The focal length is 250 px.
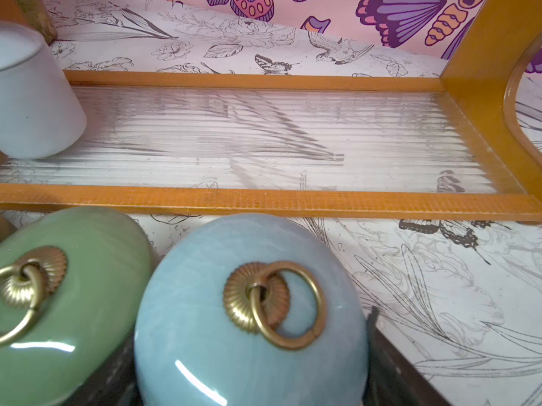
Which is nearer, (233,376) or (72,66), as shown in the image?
(233,376)

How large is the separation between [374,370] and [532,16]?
283mm

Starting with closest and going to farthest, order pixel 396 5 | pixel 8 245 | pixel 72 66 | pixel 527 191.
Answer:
pixel 8 245 < pixel 527 191 < pixel 72 66 < pixel 396 5

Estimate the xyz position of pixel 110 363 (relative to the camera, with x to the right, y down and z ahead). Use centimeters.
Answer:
(-4.7, 4.3, 7.0)

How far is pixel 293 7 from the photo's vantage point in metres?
0.45

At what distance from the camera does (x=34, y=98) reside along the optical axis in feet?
0.57

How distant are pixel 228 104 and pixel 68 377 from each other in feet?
0.90

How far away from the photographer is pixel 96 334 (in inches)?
3.35

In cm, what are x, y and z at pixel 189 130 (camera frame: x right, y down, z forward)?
(-9.1, -7.5, 26.7)

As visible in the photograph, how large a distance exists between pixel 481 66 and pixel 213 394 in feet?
1.12

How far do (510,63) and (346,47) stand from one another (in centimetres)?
23.6

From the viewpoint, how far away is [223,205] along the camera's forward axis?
0.20 meters

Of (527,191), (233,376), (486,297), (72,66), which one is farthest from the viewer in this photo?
(72,66)

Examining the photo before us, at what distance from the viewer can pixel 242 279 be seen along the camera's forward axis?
0.250ft

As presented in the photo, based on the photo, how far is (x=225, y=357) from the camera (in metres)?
0.07

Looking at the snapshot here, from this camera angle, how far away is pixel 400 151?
0.27 m

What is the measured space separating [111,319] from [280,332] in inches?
2.53

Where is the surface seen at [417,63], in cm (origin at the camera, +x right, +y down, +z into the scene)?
(22.0, -19.8, 38.9)

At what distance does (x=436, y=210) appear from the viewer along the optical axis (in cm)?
20.6

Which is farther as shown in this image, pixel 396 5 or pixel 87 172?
pixel 396 5

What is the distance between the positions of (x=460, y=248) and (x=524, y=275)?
4.3 cm

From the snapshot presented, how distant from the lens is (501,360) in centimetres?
16.4

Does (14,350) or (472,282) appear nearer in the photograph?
(14,350)
